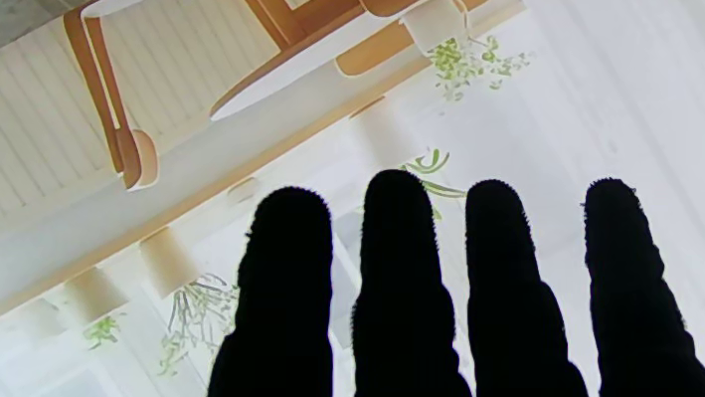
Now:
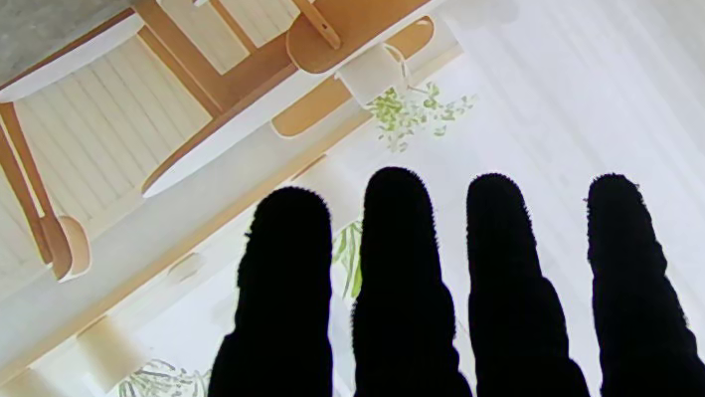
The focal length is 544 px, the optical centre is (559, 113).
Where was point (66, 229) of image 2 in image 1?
[138, 142]
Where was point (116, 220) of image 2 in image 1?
[185, 139]
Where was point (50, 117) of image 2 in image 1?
[131, 35]
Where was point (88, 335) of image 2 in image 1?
[149, 243]
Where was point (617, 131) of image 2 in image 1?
[671, 103]
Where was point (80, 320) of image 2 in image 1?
[143, 229]
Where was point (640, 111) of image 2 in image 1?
[696, 86]
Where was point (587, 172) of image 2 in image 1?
[636, 141]
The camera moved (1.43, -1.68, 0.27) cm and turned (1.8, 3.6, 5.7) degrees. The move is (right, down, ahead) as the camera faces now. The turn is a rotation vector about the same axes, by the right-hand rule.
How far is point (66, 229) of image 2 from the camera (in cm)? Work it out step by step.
Same point in image 1: (138, 142)
Lens distortion: too large to triangulate
Depth: about 41.1 cm
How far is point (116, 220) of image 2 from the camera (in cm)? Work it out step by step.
Same point in image 1: (185, 139)
Lens distortion: small
With the camera's turn undone = (185, 139) rotated by (-1.8, -3.6, -5.7) degrees = (137, 198)
Parallax in y = 198 - 220 = -22 px
Pixels from centre = 198 - 113 = 85 px
Depth = (focal length * move down - pixels from centre * move ahead) / parallax = (544 * (-1.68) - 85 * 0.27) / (-22) = (-913.92 - 22.95) / (-22) = -936.87 / (-22) = 42.6 cm
